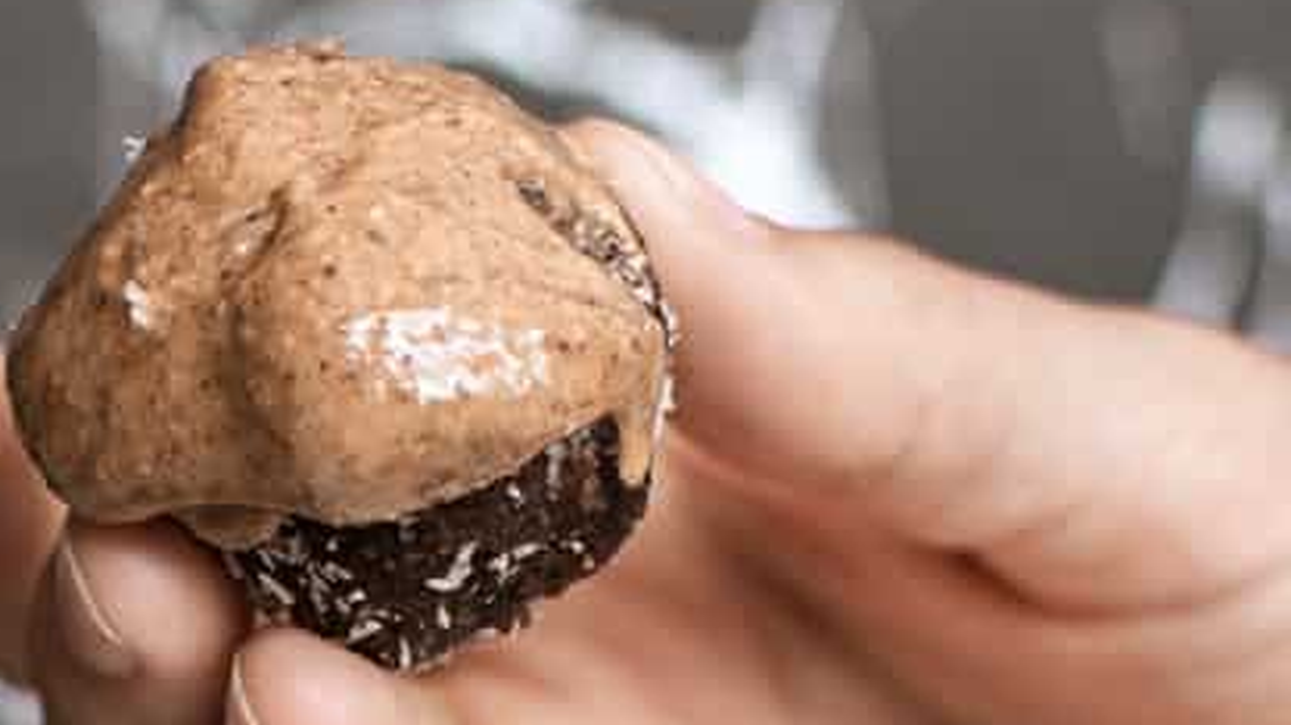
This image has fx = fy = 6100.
How broad is the almond butter on ball?
A) 2.8 inches B) 1.4 inches
B
From the camera, how far is the almond butter on ball?
A) 2.5 inches B) 4.4 inches C) 13.6 inches D) 7.7 inches
C
